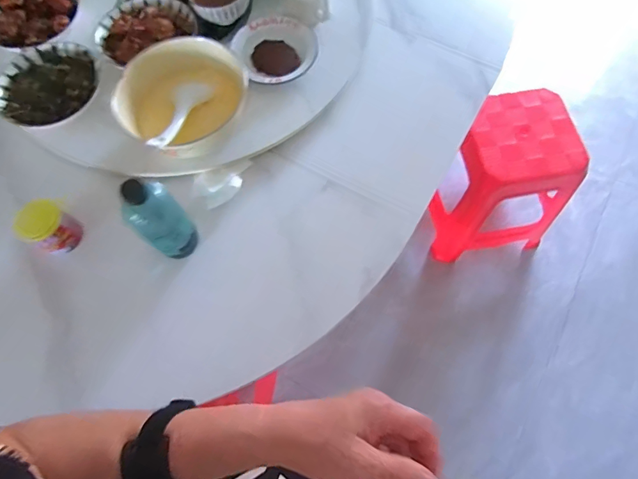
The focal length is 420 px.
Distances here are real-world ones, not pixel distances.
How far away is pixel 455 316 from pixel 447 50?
88.4 centimetres

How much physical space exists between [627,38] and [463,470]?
74.52 inches

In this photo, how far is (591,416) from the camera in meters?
1.318

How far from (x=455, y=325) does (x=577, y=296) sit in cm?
44.1

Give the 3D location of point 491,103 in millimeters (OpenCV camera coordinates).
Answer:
(477, -377, 1150)

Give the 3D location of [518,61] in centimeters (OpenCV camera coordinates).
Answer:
(82.0, -73.4, 170.3)

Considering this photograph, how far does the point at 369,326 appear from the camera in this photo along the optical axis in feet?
4.784

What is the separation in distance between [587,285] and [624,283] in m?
0.139

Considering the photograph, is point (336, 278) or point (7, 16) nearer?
point (336, 278)

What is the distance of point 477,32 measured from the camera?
0.845m

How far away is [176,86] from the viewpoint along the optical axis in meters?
0.704

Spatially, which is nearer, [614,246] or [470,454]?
[470,454]

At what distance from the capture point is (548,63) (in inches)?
67.78

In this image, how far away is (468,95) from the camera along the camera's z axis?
75.4 centimetres

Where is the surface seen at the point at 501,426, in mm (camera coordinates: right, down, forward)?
(566, 579, 1322)

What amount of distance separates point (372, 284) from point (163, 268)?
327 millimetres

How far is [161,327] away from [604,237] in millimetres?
1556

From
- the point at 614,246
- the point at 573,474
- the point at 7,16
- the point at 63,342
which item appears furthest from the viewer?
the point at 614,246

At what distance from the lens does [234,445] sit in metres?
0.323

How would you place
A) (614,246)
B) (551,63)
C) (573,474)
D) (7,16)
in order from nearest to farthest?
(7,16) < (573,474) < (614,246) < (551,63)

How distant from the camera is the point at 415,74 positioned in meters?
0.767

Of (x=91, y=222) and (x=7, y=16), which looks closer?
(x=91, y=222)

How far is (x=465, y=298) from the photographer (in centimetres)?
141.2
